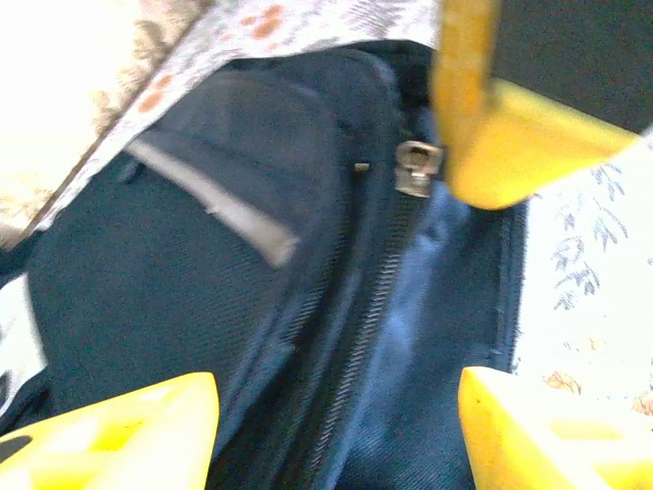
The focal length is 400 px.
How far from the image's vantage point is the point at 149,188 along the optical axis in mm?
227

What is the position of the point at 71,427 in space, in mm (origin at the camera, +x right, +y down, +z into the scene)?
(-44, 31, 68)

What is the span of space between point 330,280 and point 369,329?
18mm

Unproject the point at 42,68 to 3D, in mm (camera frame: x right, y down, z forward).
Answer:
(-349, -215, 478)

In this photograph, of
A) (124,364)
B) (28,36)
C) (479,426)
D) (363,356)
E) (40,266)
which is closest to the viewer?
(479,426)

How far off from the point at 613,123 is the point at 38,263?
299mm

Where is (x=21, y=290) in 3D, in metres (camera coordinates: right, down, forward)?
(-0.191, 0.028, 0.244)

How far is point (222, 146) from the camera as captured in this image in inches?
7.27

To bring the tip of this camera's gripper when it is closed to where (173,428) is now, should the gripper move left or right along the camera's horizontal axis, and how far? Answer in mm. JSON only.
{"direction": "left", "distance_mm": 30}

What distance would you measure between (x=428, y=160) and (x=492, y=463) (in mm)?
75

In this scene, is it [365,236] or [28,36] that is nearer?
[365,236]

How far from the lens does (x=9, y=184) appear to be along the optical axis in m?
0.47

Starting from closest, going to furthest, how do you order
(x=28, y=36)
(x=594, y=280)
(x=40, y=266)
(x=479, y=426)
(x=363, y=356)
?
(x=479, y=426) → (x=363, y=356) → (x=594, y=280) → (x=40, y=266) → (x=28, y=36)

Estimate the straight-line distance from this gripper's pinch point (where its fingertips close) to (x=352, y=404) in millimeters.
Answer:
15

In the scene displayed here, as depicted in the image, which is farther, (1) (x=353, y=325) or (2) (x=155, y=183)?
(2) (x=155, y=183)

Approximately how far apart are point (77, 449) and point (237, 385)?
0.05 m

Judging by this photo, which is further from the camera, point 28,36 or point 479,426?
point 28,36

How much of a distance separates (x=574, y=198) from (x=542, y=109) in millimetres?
182

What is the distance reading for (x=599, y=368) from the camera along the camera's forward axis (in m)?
0.18

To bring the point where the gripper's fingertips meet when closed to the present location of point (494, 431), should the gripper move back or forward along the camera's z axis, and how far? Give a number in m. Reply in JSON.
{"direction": "back", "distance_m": 0.019}

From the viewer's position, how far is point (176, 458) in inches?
2.86

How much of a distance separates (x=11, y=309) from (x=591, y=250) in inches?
13.34

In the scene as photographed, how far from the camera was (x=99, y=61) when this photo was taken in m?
0.53

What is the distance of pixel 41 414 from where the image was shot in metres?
0.18

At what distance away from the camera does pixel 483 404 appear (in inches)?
3.13

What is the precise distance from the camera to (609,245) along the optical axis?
0.692ft

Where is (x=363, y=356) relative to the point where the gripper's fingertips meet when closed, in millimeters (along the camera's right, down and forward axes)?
(7, -5, 13)
